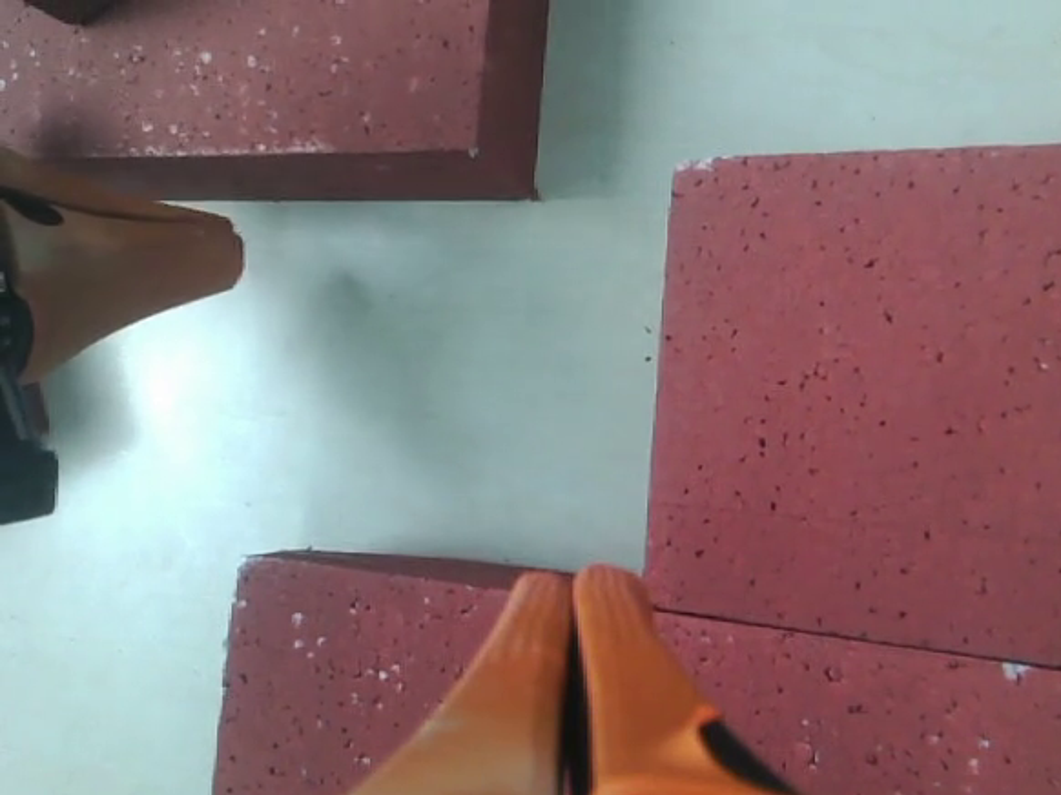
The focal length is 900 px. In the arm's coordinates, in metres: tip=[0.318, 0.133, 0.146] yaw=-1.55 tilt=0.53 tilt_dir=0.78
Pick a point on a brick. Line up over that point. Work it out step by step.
Brick: pixel (216, 99)
Where the gripper would land: (734, 538)
Gap right in the image ≈ -0.172 m
Gap up in the image ≈ 0.129 m
Image right, in the arm's axes = (cos(yaw), sin(yaw)) = (cos(-1.55), sin(-1.55)) = (0.021, -1.000)
Image up, in the arm's axes = (-sin(yaw), cos(yaw)) = (1.000, 0.021)
Move = gap right * image right + gap up * image up = -0.172 * (0.021, -1.000) + 0.129 * (1.000, 0.021) = (0.125, 0.175) m
New position = tip + move = (0.318, 0.133) + (0.125, 0.175) = (0.443, 0.308) m
Length of the move = sqrt(0.125^2 + 0.175^2) = 0.215 m
Lined up already (within 0.02 m)? 0.215 >= 0.02, so no
